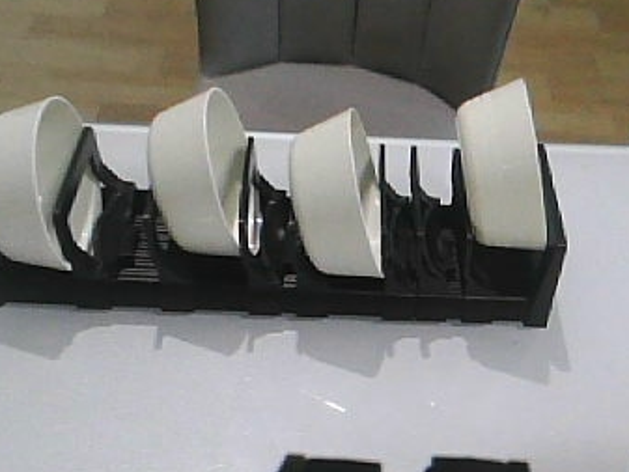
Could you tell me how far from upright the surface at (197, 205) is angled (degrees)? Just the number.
10
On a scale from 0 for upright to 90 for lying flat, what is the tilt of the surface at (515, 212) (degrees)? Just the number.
5
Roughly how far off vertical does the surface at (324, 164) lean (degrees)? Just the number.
53
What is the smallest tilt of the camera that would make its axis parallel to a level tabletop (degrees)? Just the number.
41
